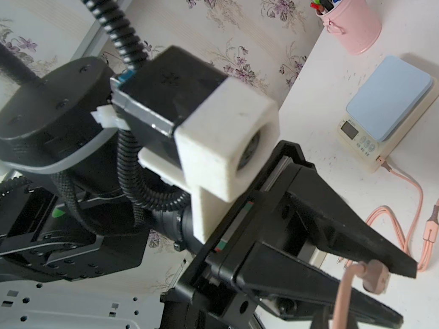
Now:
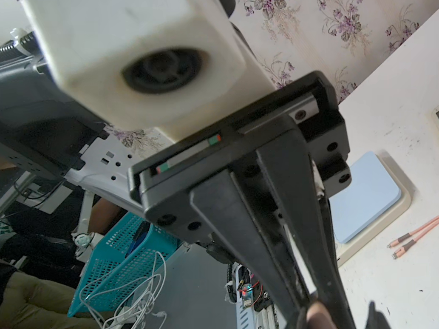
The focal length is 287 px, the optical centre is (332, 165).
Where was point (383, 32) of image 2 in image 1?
[277, 73]
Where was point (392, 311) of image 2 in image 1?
hidden
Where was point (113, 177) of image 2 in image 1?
[23, 318]
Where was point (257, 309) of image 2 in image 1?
out of view
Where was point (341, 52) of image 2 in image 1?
hidden
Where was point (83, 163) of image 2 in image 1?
out of view
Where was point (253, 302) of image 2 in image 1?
out of view
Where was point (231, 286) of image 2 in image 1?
out of view
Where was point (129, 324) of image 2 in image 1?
out of view
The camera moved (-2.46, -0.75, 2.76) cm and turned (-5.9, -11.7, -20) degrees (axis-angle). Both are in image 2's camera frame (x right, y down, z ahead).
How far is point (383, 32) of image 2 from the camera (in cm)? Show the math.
Match in image 1: (277, 73)
Lens distortion: small, but non-square pixels can throw off triangulation
Depth ≈ 77.0 cm
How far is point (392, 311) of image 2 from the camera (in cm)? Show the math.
Match in image 1: hidden, so can't triangulate
Depth ≈ 37.3 cm
